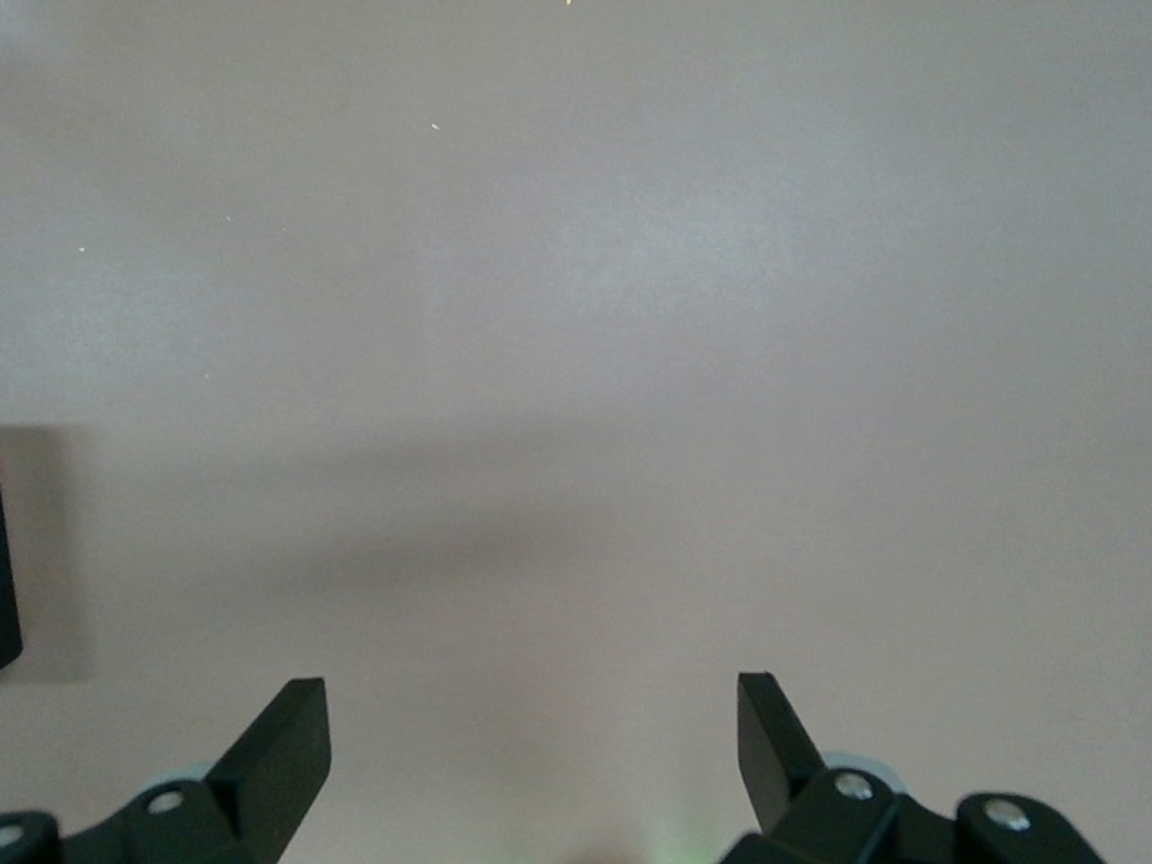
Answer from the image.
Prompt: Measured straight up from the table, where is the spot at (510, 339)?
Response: 0 mm.

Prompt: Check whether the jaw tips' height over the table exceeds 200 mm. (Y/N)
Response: Y.

